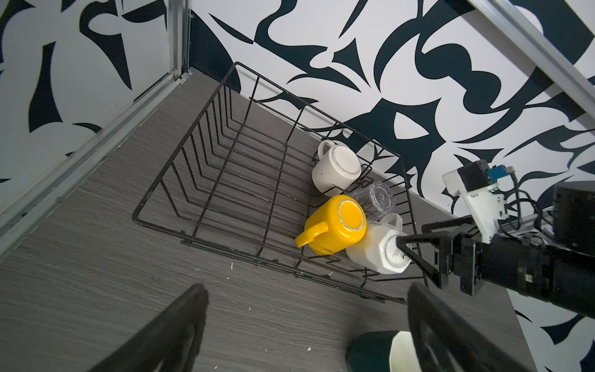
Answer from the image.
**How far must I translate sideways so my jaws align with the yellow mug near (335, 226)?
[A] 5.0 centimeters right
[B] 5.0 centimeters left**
[A] 5.0 centimeters right

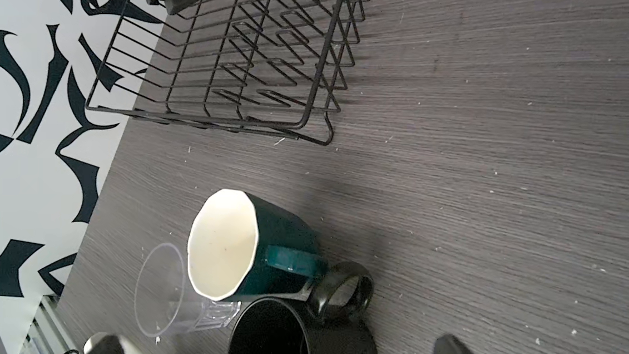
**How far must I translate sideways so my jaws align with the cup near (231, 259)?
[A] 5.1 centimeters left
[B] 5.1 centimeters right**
[A] 5.1 centimeters left

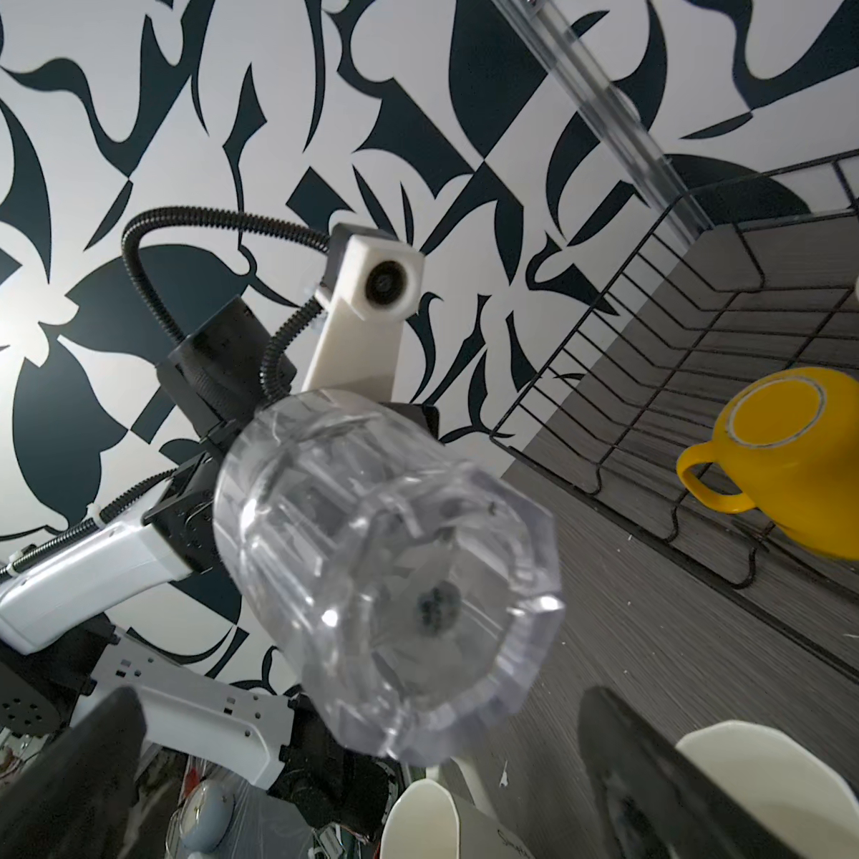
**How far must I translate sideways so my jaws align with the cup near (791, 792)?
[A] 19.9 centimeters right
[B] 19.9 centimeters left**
[A] 19.9 centimeters right

